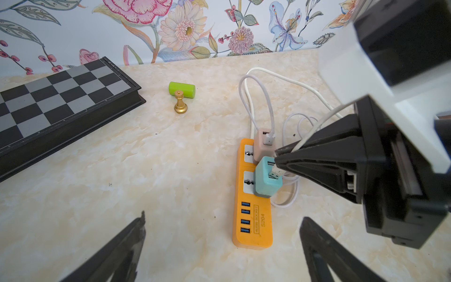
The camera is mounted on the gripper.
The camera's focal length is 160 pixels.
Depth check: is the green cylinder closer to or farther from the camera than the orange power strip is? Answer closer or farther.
Farther

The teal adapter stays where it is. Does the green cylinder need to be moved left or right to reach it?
Right

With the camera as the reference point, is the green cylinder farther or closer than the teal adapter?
Farther

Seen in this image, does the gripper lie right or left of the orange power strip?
Left

